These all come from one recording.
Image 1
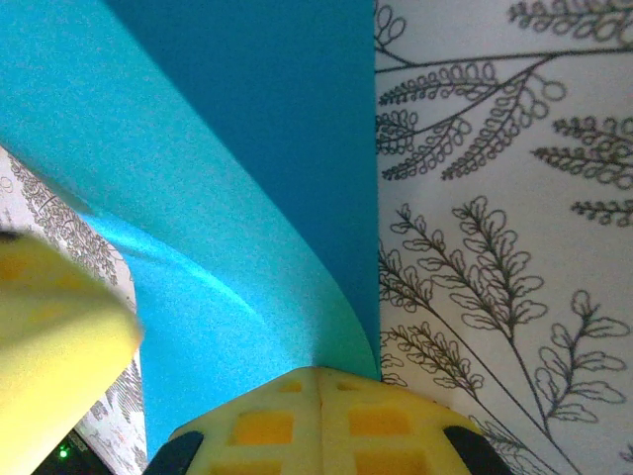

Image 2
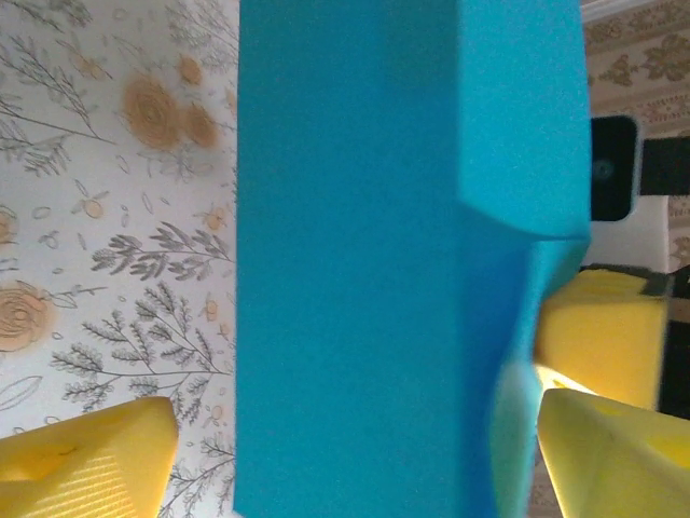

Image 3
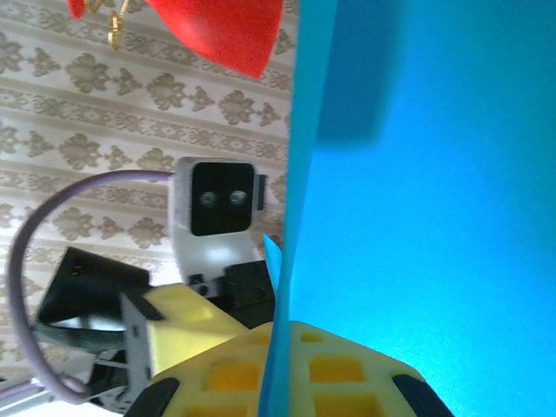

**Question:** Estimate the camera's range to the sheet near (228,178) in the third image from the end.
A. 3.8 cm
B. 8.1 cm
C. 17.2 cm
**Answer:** B

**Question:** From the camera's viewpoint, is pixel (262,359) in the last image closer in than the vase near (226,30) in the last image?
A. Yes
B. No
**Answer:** A

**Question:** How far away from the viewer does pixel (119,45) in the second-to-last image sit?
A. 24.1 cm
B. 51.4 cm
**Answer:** A

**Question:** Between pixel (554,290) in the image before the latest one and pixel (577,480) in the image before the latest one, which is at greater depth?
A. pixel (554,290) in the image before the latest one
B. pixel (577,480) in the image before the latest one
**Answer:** A

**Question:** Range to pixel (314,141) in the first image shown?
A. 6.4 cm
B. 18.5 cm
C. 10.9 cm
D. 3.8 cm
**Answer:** A

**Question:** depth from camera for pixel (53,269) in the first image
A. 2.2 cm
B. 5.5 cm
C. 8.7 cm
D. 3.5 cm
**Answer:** C

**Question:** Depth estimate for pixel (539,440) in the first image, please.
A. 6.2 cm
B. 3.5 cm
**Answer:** A

